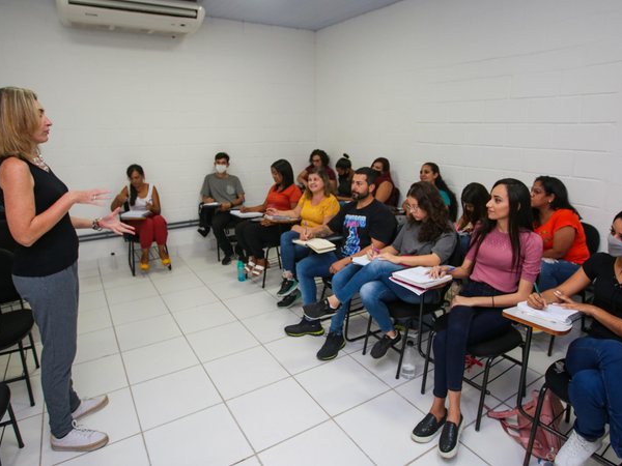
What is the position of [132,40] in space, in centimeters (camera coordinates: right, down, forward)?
(-214, -231, 491)

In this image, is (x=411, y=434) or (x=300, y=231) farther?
(x=300, y=231)

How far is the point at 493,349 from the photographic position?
80.7 inches

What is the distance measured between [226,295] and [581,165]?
11.1 ft

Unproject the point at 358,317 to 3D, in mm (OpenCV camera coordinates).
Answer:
(427, 755, 3563)

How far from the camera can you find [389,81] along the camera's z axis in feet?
15.8

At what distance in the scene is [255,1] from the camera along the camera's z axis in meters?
4.66

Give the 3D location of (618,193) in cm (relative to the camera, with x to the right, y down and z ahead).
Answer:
(228, -30, 286)

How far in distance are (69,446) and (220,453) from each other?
0.78 meters

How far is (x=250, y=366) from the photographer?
2870 millimetres

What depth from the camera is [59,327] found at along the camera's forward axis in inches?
77.8

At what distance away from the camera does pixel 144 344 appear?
3235mm

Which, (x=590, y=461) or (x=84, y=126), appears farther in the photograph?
(x=84, y=126)

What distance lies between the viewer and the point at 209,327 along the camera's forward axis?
3.46 meters

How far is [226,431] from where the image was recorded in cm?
226

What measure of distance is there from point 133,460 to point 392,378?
5.18ft

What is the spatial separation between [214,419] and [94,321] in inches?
74.6

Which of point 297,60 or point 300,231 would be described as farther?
point 297,60

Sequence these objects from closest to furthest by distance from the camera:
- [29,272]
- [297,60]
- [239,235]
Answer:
[29,272] < [239,235] < [297,60]

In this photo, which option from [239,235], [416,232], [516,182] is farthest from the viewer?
[239,235]

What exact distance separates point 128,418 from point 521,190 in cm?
262

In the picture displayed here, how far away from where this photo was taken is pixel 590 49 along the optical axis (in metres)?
2.88

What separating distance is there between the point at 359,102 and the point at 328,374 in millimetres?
3845
